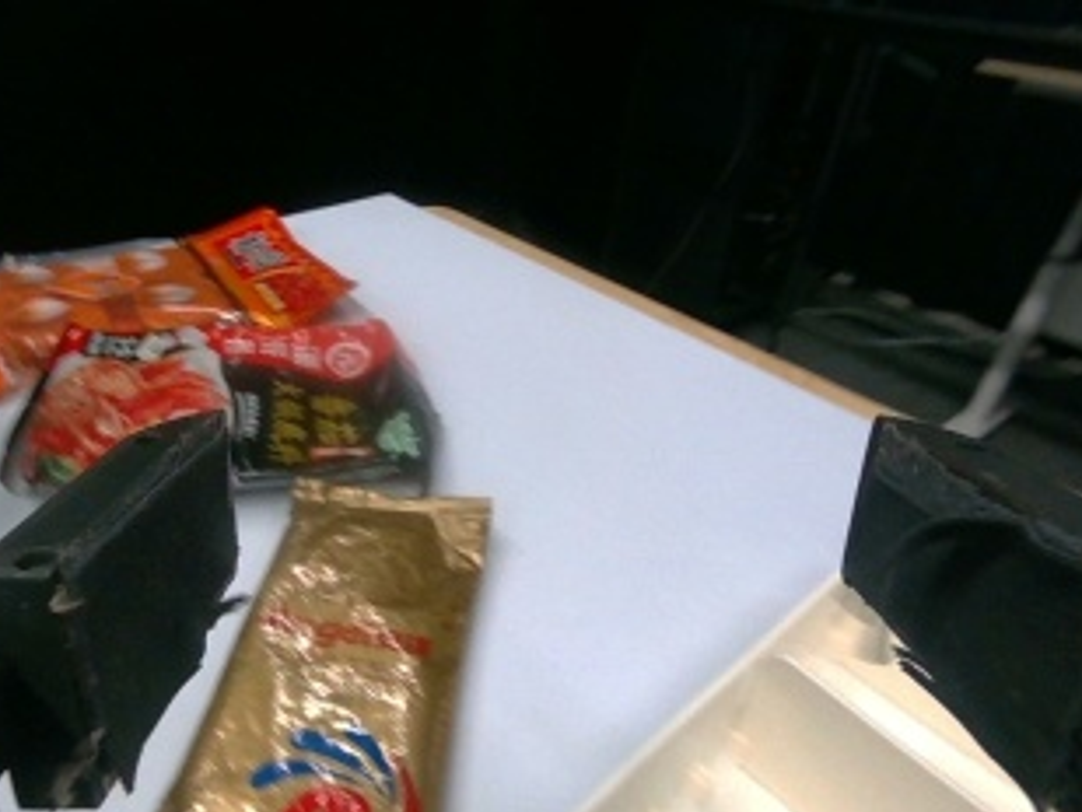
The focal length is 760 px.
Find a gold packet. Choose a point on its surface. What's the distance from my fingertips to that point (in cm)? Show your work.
Where the fingertips would meet: pixel (524, 463), depth ≈ 11.2 cm
Gold packet: pixel (334, 698), depth ≈ 26.9 cm
Forward = object depth - fingertip depth = 26.9 - 11.2 = 15.7 cm
Right of the fingertips ≈ -5.5 cm
Down from the fingertips ≈ 9.2 cm
Distance = sqrt(forward^2 + right^2 + down^2) = sqrt(15.7^2 + (-5.5)^2 + 9.2^2) = 19.0 cm
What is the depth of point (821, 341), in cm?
192.0
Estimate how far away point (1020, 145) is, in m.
1.739
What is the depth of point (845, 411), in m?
0.490
